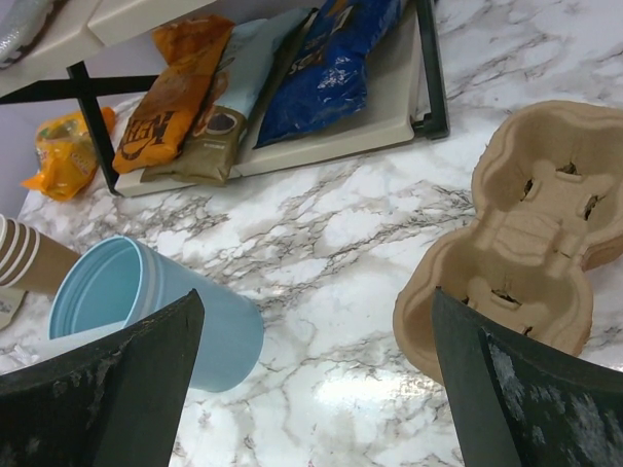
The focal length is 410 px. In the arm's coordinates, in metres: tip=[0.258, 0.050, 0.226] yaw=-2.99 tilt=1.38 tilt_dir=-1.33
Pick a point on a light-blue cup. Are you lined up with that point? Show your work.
Light-blue cup: at (121, 282)
Going straight down, the gripper lands at: (415, 368)
Offset right in the image ≈ -0.255 m
Offset up in the image ≈ 0.097 m
Image right, in the arm's axes = (cos(yaw), sin(yaw)) = (cos(-2.99), sin(-2.99)) = (-0.989, -0.151)
Image up, in the arm's axes = (-sin(yaw), cos(yaw)) = (0.151, -0.989)
Move = offset right * image right + offset up * image up = -0.255 * (-0.989, -0.151) + 0.097 * (0.151, -0.989) = (0.267, -0.057) m
New position = tip + move = (0.258, 0.050) + (0.267, -0.057) = (0.525, -0.007) m
Length of the move = sqrt(0.267^2 + (-0.057)^2) = 0.273 m
Lined up (within 0.02 m)? 0.273 >= 0.02, so no
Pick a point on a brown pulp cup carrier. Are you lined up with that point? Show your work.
Brown pulp cup carrier: at (565, 175)
Going straight down, the gripper lands at: (415, 368)
Offset right in the image ≈ 0.121 m
Offset up in the image ≈ 0.135 m
Image right, in the arm's axes = (cos(yaw), sin(yaw)) = (cos(-2.99), sin(-2.99)) = (-0.989, -0.151)
Image up, in the arm's axes = (-sin(yaw), cos(yaw)) = (0.151, -0.989)
Move = offset right * image right + offset up * image up = 0.121 * (-0.989, -0.151) + 0.135 * (0.151, -0.989) = (-0.099, -0.152) m
New position = tip + move = (0.258, 0.050) + (-0.099, -0.152) = (0.159, -0.102) m
Length of the move = sqrt((-0.099)^2 + (-0.152)^2) = 0.181 m
Lined up (within 0.02 m)? 0.181 >= 0.02, so no
